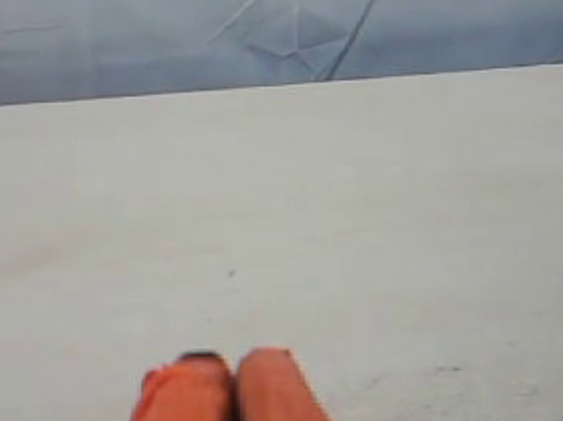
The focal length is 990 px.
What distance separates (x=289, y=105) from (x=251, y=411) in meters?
0.575

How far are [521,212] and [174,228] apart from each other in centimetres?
18.8

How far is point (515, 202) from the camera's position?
55.6 cm

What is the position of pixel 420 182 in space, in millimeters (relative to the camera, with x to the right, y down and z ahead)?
(80, -16, 576)

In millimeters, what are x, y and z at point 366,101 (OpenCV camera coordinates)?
(57, -74, 676)

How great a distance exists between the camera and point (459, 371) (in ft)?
1.414

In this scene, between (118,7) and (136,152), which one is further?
(118,7)

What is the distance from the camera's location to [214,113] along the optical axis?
65.7 centimetres

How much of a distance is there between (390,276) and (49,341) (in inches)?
6.54

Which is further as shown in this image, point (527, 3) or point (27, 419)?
point (527, 3)

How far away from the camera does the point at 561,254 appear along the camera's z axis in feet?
1.674

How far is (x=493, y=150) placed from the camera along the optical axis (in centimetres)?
61.3

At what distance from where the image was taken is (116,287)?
482mm

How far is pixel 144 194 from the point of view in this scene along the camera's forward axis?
56.0 centimetres

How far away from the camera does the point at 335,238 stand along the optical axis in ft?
1.710

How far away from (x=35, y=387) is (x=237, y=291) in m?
0.109

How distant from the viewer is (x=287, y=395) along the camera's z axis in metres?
0.104

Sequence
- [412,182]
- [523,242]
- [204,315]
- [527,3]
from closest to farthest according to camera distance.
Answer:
[204,315]
[523,242]
[412,182]
[527,3]

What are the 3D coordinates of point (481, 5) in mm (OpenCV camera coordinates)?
(152, -157, 765)

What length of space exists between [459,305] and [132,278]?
0.157m

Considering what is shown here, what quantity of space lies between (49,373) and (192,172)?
0.189m

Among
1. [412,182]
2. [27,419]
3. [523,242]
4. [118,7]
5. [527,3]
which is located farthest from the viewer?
[527,3]

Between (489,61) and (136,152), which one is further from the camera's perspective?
(489,61)
